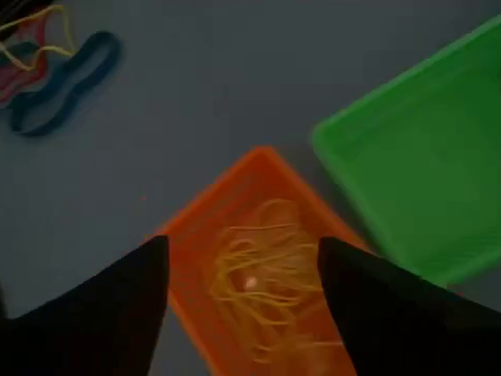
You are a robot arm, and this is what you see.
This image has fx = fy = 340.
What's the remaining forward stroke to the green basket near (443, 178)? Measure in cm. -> 13.1 cm.
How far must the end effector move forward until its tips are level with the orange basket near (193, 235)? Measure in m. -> 0.137 m.
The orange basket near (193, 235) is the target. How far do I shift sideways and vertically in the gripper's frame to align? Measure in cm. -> 2.8 cm left; 6.8 cm down.
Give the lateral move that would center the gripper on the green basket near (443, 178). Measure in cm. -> 15.0 cm right.
